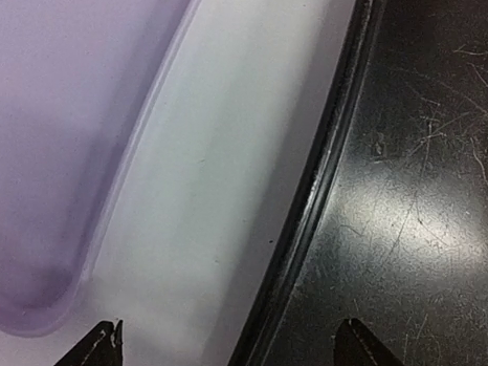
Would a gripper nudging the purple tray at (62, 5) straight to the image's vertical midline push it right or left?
right
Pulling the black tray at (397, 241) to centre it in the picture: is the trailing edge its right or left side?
right
